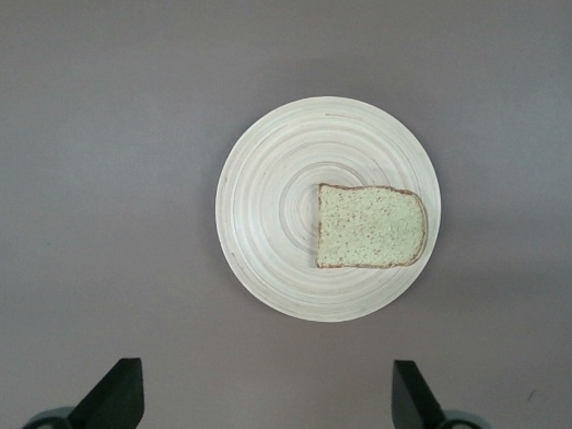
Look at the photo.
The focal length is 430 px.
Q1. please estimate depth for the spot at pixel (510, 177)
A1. approximately 58.9 cm

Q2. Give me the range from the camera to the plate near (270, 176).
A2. approximately 59.5 cm

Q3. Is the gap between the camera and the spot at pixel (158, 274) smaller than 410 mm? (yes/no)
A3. no

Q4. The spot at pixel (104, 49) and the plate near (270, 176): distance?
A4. approximately 29.7 cm

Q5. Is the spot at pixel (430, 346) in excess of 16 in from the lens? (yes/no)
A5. yes

